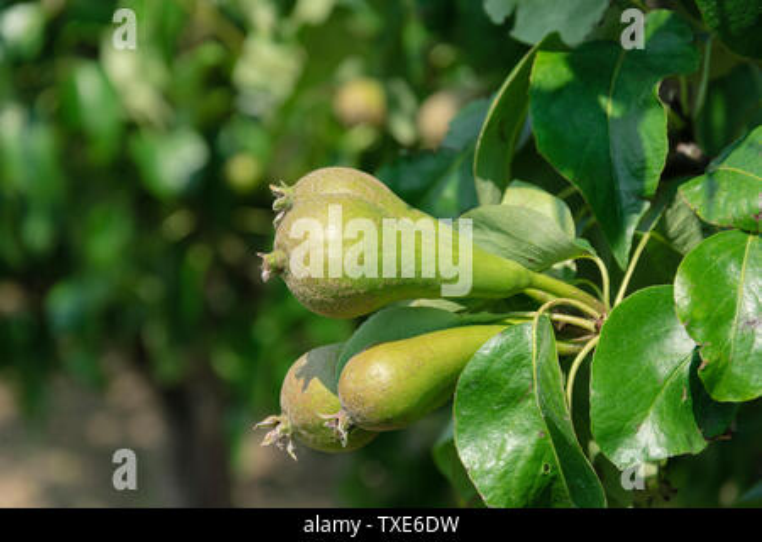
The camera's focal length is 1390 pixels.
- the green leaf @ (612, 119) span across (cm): 3.2
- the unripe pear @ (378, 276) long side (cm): 5.7
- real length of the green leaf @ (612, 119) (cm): 5.9
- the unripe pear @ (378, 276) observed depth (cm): 29.5
